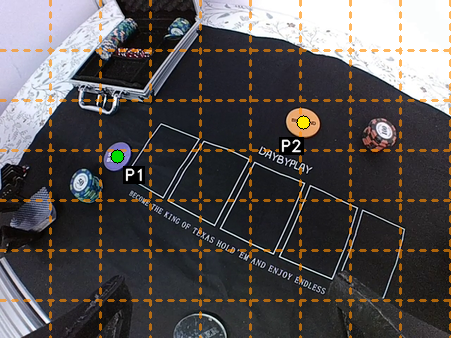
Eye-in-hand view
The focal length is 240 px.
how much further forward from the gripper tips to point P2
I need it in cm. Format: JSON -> {"result_cm": 25.5}
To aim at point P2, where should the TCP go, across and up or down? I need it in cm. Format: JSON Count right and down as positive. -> {"right_cm": 10.7, "down_cm": -0.7}
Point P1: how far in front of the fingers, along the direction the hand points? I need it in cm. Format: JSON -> {"result_cm": 24.4}
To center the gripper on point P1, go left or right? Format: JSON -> {"result": "left"}
